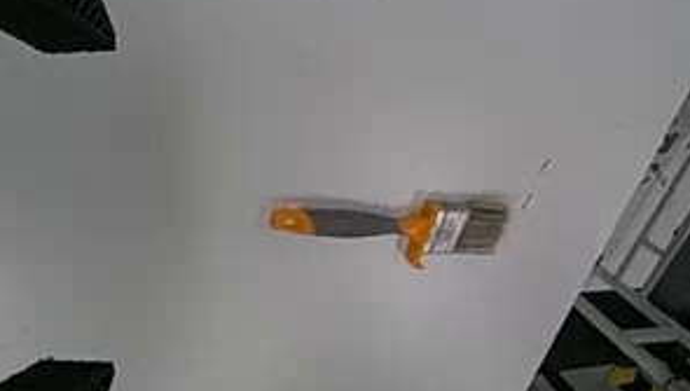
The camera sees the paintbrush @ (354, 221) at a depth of four hundred seven millimetres.
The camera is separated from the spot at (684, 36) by four hundred sixty-three millimetres.
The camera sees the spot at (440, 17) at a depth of three hundred sixty-four millimetres.
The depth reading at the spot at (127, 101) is three hundred nine millimetres.
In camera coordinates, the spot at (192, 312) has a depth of four hundred eight millimetres.
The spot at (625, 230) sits one thousand nine hundred millimetres from the camera.
